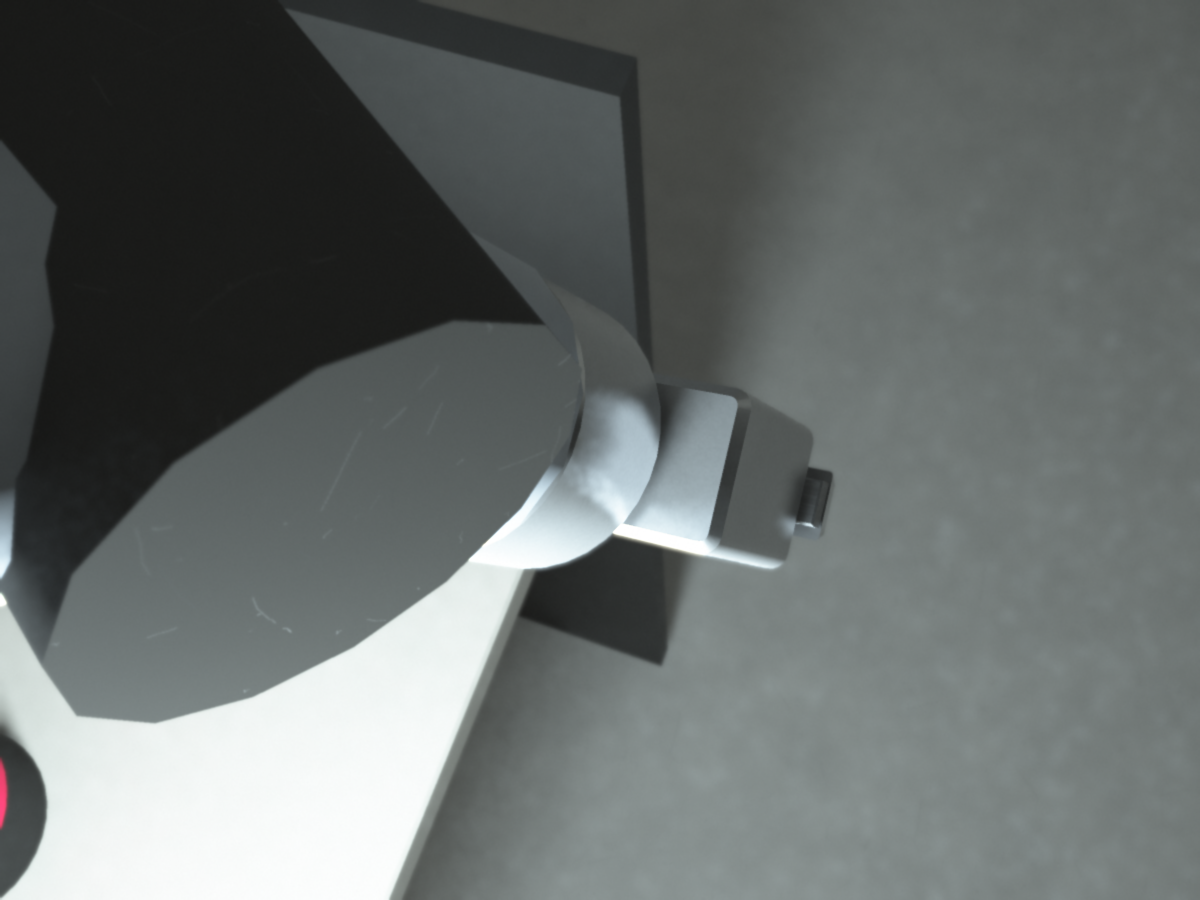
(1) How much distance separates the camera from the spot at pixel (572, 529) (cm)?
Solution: around 26.6 centimeters
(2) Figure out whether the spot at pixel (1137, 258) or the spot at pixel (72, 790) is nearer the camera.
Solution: the spot at pixel (72, 790)
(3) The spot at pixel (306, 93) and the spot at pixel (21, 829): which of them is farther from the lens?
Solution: the spot at pixel (21, 829)
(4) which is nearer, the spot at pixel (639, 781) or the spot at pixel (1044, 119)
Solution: the spot at pixel (639, 781)
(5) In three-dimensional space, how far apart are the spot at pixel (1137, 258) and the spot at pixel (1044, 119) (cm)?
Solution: around 21.2 centimeters
